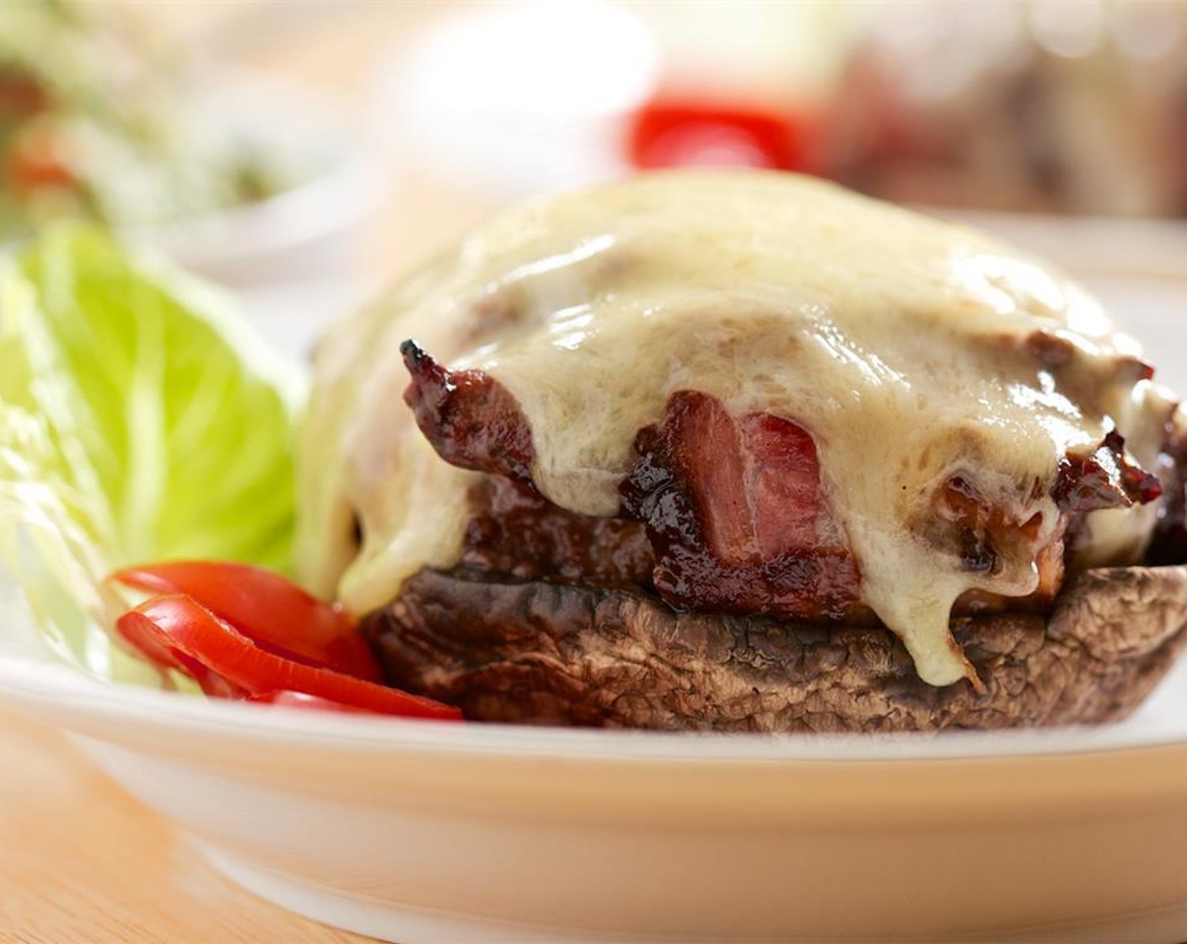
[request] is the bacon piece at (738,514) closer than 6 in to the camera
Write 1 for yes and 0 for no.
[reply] 0
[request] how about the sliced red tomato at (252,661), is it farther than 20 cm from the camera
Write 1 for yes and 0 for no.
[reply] 1
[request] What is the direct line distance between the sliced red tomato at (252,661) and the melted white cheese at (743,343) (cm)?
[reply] Somewhere around 6.7 cm.
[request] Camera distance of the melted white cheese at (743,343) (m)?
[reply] The melted white cheese at (743,343) sits about 0.315 m away.
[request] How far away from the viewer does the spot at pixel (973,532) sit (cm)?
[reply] It's 31.0 cm away.
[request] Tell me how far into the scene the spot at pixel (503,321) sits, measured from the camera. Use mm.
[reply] The camera is 331 mm from the spot at pixel (503,321).
